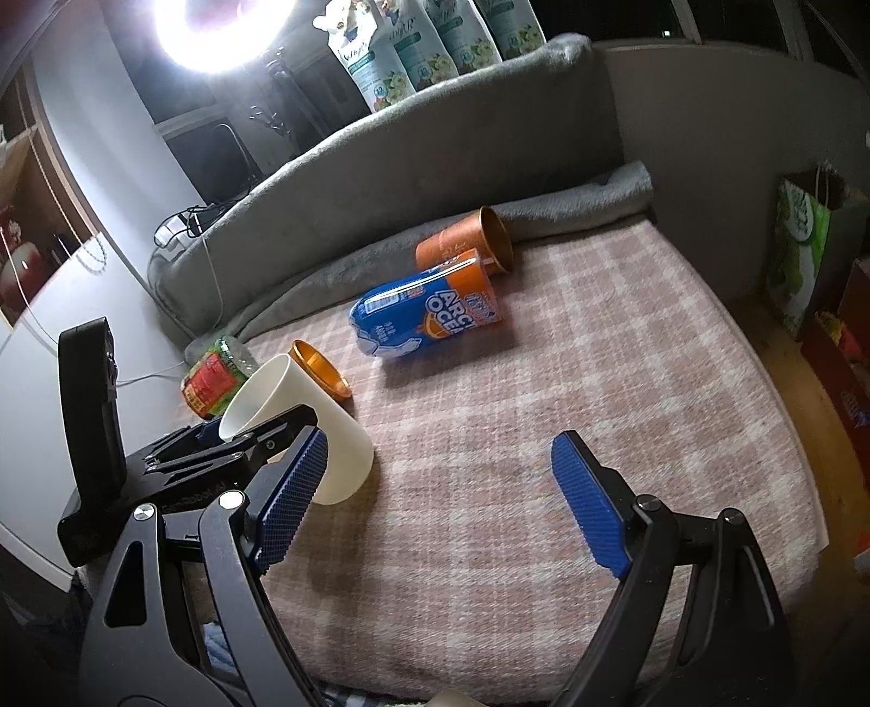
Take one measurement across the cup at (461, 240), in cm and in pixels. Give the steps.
Physical size ≈ 9.2 cm
Edge pixels: (424, 240), (510, 240)
Size in the image = 510 - 424 = 86 px
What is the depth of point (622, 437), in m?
0.175
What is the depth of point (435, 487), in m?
0.208
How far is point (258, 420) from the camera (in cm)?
16.5
